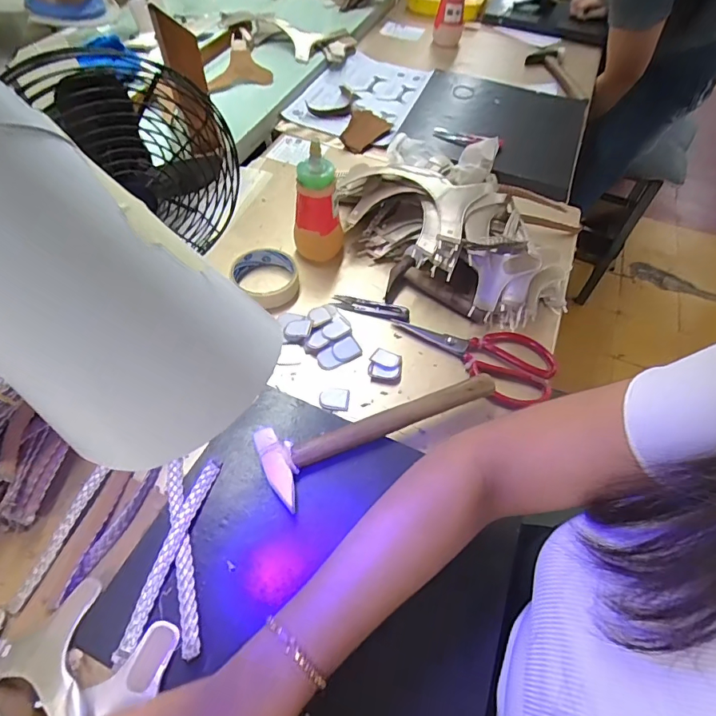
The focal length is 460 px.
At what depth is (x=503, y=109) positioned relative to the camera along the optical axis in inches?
34.07

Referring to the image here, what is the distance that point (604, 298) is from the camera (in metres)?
1.557

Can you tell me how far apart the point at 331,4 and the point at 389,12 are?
0.284 metres

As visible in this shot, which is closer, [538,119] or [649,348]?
[538,119]

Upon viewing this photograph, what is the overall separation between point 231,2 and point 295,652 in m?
1.371

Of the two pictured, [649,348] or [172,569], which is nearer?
[172,569]

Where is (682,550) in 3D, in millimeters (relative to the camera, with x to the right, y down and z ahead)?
(137, 81, 195)

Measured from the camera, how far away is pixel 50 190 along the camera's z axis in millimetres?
126

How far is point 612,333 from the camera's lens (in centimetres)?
150.9

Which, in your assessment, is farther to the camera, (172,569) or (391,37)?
(391,37)

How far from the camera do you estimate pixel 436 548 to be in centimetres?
32.4

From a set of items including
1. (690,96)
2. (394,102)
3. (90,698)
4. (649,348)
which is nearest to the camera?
(90,698)

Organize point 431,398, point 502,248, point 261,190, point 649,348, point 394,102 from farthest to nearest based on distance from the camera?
point 649,348 → point 394,102 → point 261,190 → point 502,248 → point 431,398

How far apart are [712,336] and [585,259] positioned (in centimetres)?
54.3

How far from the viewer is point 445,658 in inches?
14.15

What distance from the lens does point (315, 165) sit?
535 mm

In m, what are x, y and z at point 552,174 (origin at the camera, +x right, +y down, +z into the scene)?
(0.427, -0.403, 1.012)

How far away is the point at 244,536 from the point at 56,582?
0.518 ft

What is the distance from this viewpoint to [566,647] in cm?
23.4

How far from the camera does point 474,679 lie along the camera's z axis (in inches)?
13.83

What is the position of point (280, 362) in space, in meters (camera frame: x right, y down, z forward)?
(-0.089, 0.005, 0.531)

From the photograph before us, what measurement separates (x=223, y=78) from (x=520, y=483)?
0.879 metres

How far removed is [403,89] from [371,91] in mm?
65
